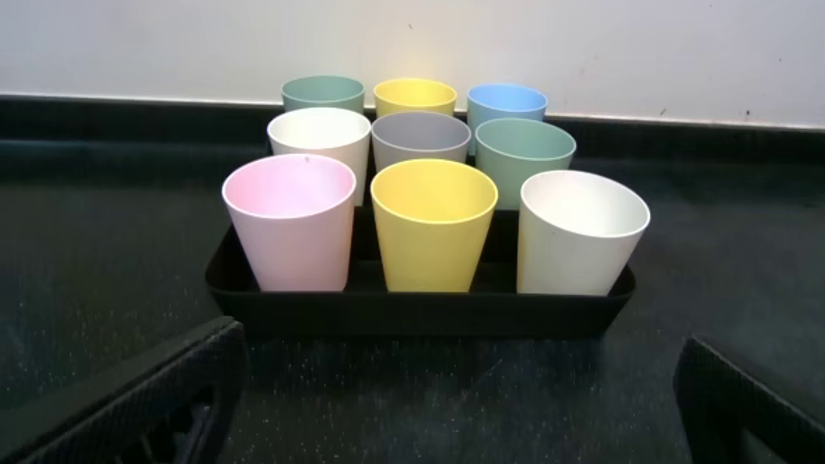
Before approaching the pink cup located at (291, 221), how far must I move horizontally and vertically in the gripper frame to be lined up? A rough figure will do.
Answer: In the gripper's frame, pointing the fingers straight at the pink cup located at (291, 221) calls for a shift of 9 cm to the left and 3 cm down.
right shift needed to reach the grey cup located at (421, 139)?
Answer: no
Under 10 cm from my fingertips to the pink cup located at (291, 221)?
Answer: no
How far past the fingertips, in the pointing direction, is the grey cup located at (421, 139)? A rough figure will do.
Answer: 29 cm or so.
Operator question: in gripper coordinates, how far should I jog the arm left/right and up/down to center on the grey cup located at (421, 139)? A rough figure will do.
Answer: It's 3 cm to the left and 4 cm down.
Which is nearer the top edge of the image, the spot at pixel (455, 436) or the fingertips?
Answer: The fingertips are nearer the top of the image than the spot at pixel (455, 436).
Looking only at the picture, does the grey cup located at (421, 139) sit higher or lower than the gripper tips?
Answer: The grey cup located at (421, 139) is higher in the picture.
